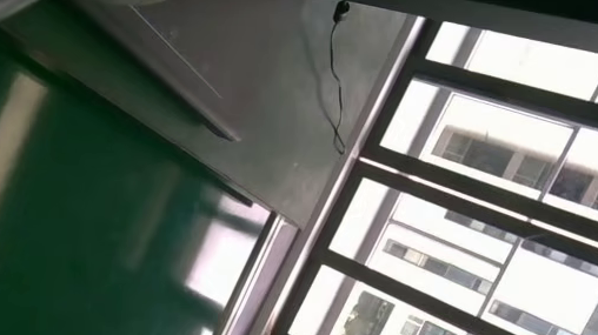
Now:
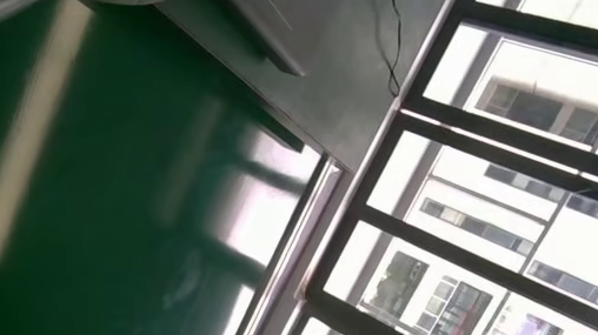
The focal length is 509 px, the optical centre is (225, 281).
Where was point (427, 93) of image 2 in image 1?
[384, 142]
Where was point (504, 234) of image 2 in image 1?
[465, 274]
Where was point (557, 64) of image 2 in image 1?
[503, 117]
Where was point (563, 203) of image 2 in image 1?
[517, 246]
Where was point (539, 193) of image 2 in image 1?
[496, 235]
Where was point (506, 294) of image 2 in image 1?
[467, 334]
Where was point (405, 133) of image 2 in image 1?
[364, 180]
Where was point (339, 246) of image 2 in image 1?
[303, 289]
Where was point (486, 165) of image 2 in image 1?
[444, 210]
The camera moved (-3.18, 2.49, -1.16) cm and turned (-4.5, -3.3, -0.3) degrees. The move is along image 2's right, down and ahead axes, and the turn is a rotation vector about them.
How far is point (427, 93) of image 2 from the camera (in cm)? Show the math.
Match in image 1: (384, 142)
Lens distortion: small
Corrected for the turn = (384, 142) rotated by (4.5, 3.3, 0.3) degrees = (422, 96)
Parallax in x = 422 - 427 = -5 px, too small to triangulate
Depth by eye ≈ 235.6 cm
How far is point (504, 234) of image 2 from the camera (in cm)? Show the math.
Match in image 1: (465, 274)
Lens distortion: small
Corrected for the turn = (465, 274) rotated by (4.5, 3.3, 0.3) degrees = (503, 234)
Parallax in x = 503 - 504 = -1 px, too small to triangulate
Depth by eye ≈ 220.5 cm
